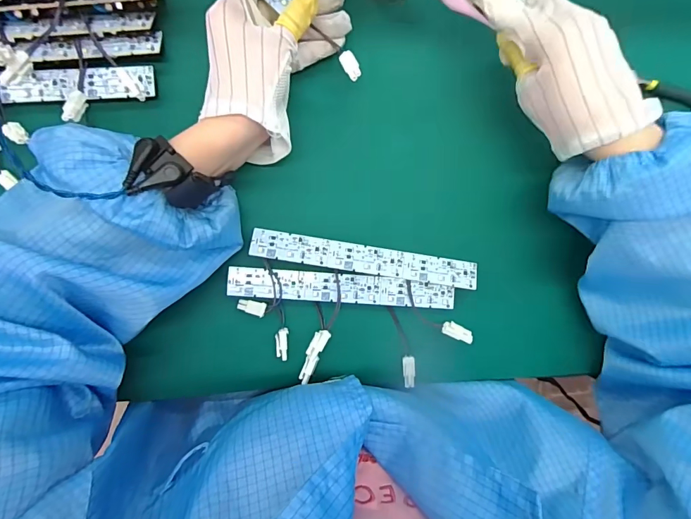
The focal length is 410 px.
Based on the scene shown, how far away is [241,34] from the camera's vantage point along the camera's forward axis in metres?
0.279

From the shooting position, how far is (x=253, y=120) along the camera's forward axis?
0.930 feet

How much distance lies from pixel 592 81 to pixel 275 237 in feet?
0.831

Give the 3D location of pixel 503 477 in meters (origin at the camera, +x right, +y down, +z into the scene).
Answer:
(0.088, 0.120, 0.219)

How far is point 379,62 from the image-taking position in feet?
1.068

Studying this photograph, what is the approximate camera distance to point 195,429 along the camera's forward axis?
370 millimetres

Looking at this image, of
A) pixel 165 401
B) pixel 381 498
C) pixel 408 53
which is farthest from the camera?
pixel 165 401

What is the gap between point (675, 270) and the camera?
0.268 m

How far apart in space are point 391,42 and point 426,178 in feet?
0.364

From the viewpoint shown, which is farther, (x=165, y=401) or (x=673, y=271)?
(x=165, y=401)

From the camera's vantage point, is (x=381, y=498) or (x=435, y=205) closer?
(x=381, y=498)

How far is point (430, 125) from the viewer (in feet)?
1.120

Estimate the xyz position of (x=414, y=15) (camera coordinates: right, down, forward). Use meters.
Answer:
(0.055, -0.192, 0.317)

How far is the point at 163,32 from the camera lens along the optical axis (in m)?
0.329

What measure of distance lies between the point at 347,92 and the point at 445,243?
0.498 ft

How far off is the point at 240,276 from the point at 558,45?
28.4 cm

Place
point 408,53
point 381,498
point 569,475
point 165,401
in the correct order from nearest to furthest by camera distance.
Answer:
point 381,498 < point 569,475 < point 408,53 < point 165,401

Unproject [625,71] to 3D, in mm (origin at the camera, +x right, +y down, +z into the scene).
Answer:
(188, -125, 262)

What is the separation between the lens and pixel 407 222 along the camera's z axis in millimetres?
355

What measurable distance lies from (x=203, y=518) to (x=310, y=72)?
31.0cm

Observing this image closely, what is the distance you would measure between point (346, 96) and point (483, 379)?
0.884 ft

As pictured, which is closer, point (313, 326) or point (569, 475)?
point (569, 475)

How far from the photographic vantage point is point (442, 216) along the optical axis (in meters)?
0.355
